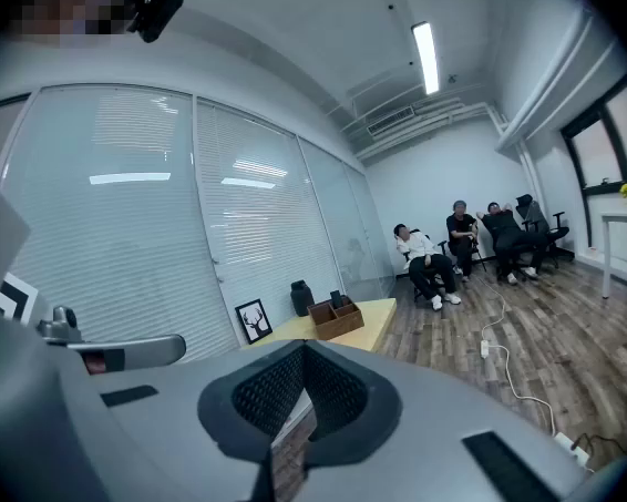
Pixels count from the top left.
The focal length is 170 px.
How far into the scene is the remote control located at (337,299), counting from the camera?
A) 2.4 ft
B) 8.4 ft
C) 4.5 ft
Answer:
A) 2.4 ft
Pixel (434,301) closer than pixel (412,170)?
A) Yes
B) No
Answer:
A) Yes
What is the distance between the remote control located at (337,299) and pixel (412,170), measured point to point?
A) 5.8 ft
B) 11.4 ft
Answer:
B) 11.4 ft
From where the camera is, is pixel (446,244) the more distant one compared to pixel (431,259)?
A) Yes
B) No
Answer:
A) Yes
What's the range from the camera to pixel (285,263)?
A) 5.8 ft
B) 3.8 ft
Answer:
B) 3.8 ft
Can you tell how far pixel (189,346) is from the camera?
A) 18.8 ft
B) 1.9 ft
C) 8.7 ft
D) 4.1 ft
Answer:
B) 1.9 ft
